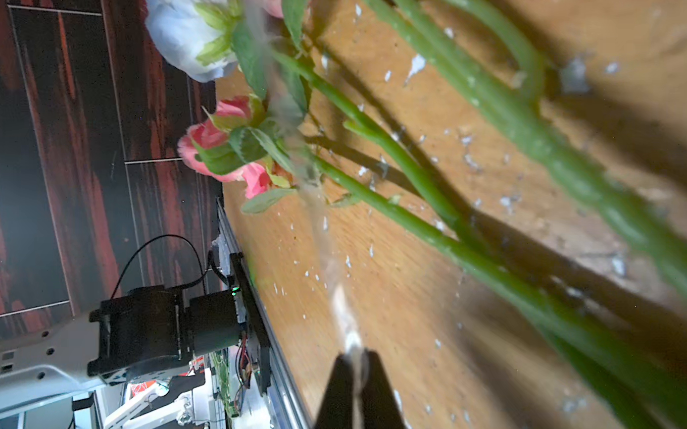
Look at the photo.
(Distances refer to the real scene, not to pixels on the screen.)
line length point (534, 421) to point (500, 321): 20mm
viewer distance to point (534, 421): 81mm
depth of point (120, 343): 360mm
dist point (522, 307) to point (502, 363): 24mm
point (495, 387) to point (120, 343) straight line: 386mm
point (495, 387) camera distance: 89mm
